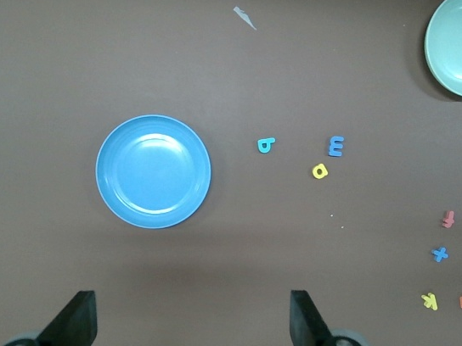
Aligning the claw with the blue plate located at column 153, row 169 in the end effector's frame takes 10.0 centimeters to the left and 3.2 centimeters up.
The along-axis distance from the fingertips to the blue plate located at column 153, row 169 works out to 42.6 centimeters.
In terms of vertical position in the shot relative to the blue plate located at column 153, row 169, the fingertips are further down.
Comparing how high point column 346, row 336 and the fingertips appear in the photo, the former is lower.
